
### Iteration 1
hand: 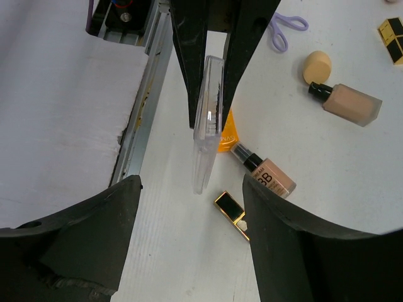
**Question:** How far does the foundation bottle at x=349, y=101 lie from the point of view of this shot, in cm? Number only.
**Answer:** 35.0


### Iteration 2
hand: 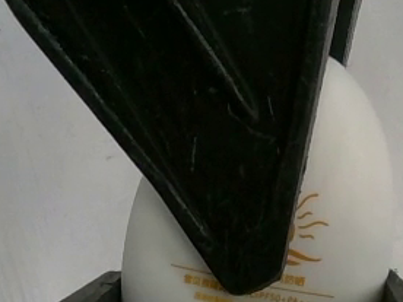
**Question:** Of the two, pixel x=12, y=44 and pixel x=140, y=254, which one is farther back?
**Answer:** pixel x=12, y=44

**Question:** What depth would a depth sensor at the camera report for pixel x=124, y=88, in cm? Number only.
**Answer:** 11.2

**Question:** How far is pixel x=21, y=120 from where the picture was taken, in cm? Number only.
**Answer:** 33.9

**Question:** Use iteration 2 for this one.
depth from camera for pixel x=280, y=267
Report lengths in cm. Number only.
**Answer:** 11.5

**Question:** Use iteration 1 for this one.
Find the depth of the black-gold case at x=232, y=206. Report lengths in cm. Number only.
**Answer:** 31.7

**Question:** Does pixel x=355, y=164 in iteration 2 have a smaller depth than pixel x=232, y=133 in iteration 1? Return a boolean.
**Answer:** True

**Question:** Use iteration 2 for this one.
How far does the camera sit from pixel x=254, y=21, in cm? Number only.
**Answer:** 10.5

